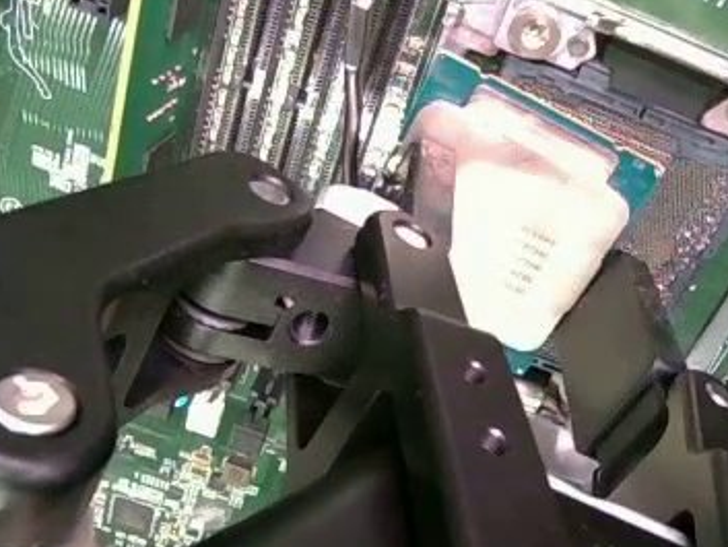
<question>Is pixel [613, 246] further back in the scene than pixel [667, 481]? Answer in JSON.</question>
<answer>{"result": true}</answer>
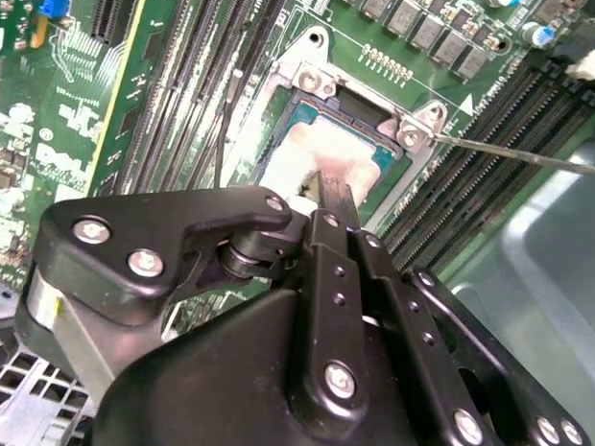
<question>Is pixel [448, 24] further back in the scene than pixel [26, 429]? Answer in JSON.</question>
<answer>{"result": false}</answer>
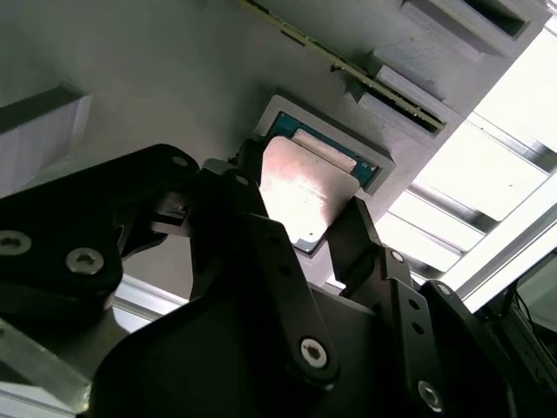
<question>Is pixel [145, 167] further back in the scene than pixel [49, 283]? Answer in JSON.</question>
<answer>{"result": true}</answer>
